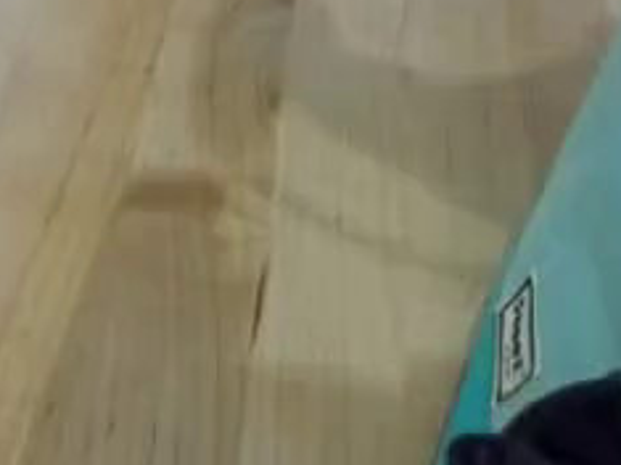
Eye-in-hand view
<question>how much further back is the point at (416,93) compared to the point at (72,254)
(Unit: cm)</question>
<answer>7.1</answer>
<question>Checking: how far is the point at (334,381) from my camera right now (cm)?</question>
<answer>27.8</answer>
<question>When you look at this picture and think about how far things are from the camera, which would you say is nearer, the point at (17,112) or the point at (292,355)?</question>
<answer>point at (292,355)</answer>
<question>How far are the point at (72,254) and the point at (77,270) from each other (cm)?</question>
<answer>0.7</answer>
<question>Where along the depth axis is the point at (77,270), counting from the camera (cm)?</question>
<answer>29.8</answer>
